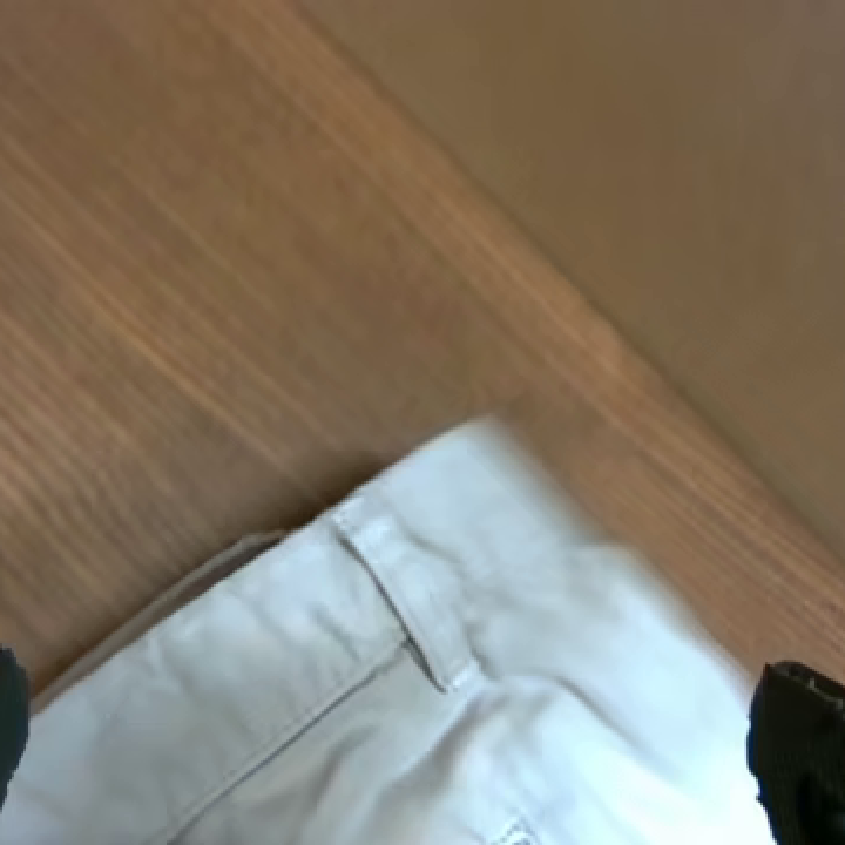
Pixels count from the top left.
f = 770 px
> what depth is the shorts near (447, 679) at
(Unit: cm) Format: JSON
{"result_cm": 23.7}
> gripper has to go left to reach the shorts? Format: JSON
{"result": false}
